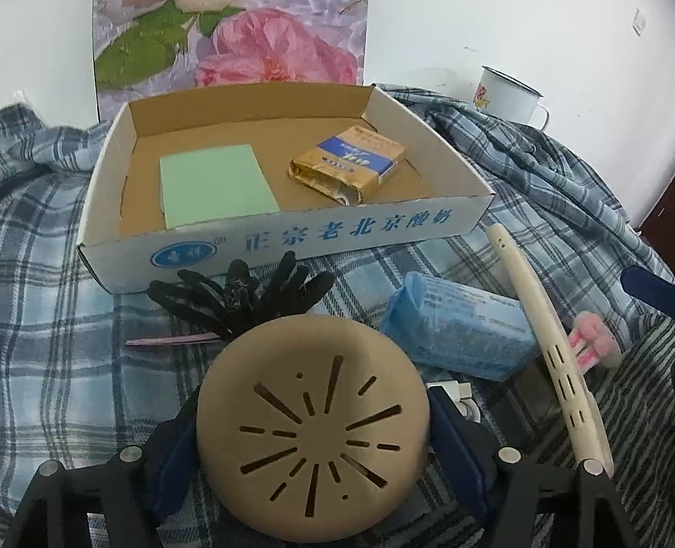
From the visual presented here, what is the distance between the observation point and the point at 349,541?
8.7cm

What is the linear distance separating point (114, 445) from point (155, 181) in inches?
6.88

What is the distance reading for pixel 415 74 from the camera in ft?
1.379

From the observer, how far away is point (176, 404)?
0.104 meters

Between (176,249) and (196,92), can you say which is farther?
(196,92)

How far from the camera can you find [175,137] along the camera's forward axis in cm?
23.2

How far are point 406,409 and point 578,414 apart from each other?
0.221 feet

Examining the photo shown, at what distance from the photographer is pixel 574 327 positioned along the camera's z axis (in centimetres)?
15.9

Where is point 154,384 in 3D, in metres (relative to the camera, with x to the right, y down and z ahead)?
(-0.073, 0.043, 0.107)

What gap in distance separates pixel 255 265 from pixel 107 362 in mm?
89

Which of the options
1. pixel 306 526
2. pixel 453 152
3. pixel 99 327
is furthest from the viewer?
pixel 453 152

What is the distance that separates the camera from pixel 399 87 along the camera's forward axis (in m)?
0.357

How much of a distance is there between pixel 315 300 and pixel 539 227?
0.242m

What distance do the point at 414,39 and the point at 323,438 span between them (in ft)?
1.663

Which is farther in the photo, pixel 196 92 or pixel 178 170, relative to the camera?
pixel 196 92

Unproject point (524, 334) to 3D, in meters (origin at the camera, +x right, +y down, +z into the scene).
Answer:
(0.078, 0.023, 0.114)

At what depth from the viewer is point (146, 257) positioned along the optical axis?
0.123 meters

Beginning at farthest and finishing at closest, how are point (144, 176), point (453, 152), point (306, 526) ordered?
1. point (453, 152)
2. point (144, 176)
3. point (306, 526)

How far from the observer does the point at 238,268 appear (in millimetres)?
129

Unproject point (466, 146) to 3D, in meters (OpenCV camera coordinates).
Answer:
(0.137, -0.136, 0.298)

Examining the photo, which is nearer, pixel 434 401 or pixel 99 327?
pixel 434 401

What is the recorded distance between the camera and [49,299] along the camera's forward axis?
0.127 m

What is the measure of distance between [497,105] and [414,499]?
0.492 metres
